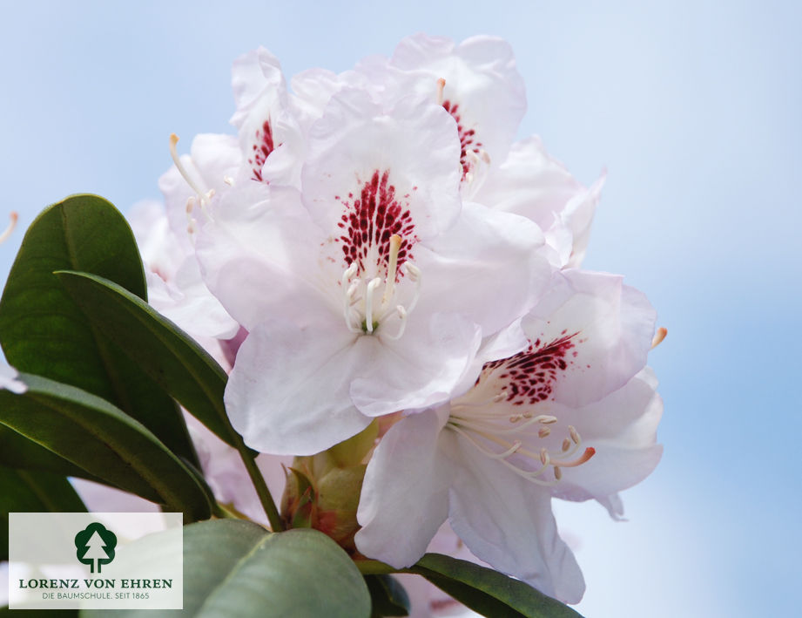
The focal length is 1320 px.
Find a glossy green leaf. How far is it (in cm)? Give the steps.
Position in the image: (155, 348)
Edge pixels: (64, 271), (235, 444)
Apparent size = √((235 - 64)² + (444 - 271)²) = 243 px
Real size ≈ 5.8 cm
Depth = focal length × real size / apparent size = 1320 × 5.8 / 243 = 31.5 cm
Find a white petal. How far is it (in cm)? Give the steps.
Position in the image: (511, 525)
Edge pixels: (452, 451), (577, 601)
Apparent size = √((577 - 452)² + (601 - 451)²) = 195 px
Real size ≈ 4.7 cm
Depth = focal length × real size / apparent size = 1320 × 4.7 / 195 = 31.8 cm
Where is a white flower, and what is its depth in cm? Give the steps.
Position in the image: (361, 275)
Edge pixels: (246, 440), (455, 129)
Apparent size = √((455 - 246)² + (440 - 129)²) = 375 px
Real size ≈ 8.6 cm
Depth = focal length × real size / apparent size = 1320 × 8.6 / 375 = 30.3 cm
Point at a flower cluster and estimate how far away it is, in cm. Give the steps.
Position in the image: (411, 305)
Edge pixels: (237, 61), (581, 593)
Apparent size = √((581 - 237)² + (593 - 61)²) = 634 px
Real size ≈ 15.0 cm
Depth = focal length × real size / apparent size = 1320 × 15.0 / 634 = 31.2 cm
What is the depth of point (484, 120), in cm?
35.2
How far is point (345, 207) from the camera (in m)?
0.31
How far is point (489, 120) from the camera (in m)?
0.35
